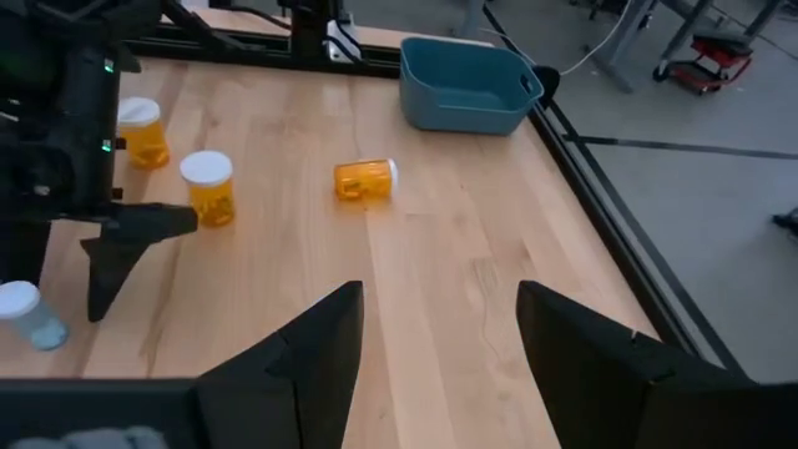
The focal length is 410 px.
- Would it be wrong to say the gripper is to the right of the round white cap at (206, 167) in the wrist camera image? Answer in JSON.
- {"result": "no"}
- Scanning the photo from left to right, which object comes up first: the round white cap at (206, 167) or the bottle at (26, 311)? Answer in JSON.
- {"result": "the bottle"}
